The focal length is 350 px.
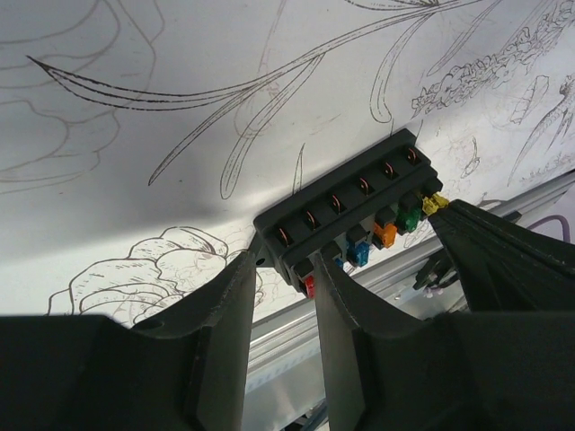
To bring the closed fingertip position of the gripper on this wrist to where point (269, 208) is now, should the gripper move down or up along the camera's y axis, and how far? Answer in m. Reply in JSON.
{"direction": "up", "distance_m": 0.022}

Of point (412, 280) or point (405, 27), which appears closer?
point (405, 27)

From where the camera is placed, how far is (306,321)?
0.32 m

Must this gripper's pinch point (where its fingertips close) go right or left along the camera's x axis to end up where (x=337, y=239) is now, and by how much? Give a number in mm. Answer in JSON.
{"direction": "right", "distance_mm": 30}

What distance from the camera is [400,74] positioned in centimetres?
15.0

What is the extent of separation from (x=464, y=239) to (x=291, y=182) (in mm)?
83

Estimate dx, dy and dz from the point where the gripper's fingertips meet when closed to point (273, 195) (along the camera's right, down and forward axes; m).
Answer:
(0.000, -0.028, 0.012)

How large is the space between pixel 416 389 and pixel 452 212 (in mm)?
139

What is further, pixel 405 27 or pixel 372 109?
pixel 372 109

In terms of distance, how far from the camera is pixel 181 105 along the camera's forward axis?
105mm

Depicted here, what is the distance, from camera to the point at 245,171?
14.0 centimetres

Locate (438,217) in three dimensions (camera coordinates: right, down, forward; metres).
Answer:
(0.074, 0.000, 0.172)

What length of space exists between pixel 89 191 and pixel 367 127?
0.12 metres

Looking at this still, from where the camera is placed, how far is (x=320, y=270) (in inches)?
5.26

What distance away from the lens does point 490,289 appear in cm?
15.9

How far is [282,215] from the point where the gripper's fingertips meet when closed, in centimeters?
2.4

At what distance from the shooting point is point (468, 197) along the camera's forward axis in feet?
1.08

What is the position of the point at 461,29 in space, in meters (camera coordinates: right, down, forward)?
(0.075, -0.081, 0.151)

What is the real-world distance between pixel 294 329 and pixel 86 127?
0.26 metres

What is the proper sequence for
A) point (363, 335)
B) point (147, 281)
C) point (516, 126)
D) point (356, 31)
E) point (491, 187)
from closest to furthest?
1. point (363, 335)
2. point (356, 31)
3. point (147, 281)
4. point (516, 126)
5. point (491, 187)

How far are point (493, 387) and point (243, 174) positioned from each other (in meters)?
0.12

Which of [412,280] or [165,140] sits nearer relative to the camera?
[165,140]

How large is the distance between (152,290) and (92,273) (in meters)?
0.03

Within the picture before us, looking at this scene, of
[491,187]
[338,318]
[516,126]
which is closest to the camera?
[338,318]

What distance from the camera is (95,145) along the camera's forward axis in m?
0.10

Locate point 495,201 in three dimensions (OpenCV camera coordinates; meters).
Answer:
(0.240, -0.018, 0.404)

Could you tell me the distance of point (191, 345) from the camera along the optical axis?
0.06 meters
